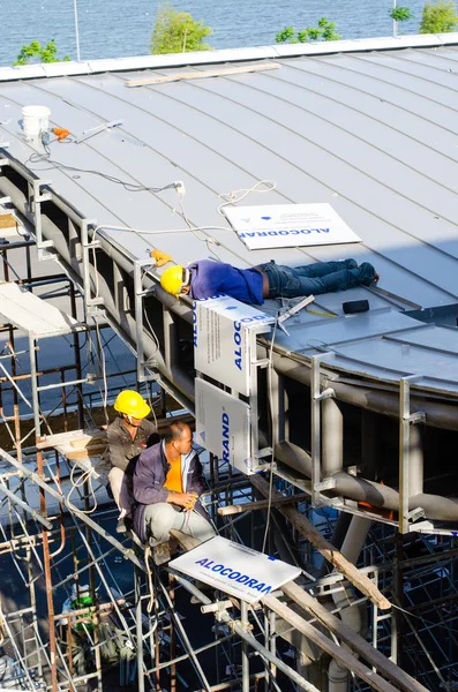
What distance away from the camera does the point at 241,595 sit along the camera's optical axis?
1383cm

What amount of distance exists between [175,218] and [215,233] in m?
0.96

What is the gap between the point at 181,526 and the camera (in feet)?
52.1

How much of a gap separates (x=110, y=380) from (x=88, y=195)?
2132 centimetres

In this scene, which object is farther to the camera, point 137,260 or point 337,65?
point 337,65

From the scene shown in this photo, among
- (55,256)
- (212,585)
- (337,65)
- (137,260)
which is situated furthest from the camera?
(337,65)

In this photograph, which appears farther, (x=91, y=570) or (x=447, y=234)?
(x=91, y=570)

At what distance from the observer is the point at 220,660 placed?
2447cm

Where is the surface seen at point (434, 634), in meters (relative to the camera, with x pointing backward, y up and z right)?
(-25.53, -6.59, 4.69)

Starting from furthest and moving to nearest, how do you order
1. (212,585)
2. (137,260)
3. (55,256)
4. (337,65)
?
(337,65) > (55,256) > (137,260) > (212,585)

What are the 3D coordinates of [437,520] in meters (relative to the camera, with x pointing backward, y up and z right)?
(-13.18, -2.06, 2.46)

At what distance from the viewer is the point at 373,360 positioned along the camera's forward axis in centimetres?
1359

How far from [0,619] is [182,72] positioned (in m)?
14.6

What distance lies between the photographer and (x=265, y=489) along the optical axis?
1619 cm

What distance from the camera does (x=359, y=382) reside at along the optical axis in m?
13.1

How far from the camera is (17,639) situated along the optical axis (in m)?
26.1

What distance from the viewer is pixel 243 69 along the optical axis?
1143 inches

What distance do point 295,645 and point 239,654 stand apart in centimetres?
880

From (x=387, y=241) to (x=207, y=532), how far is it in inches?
250

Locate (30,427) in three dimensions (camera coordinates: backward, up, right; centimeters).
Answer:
(-3700, -269, -656)

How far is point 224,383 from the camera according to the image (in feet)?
48.1

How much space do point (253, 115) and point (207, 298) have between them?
10.5 metres

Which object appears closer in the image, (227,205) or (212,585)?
(212,585)
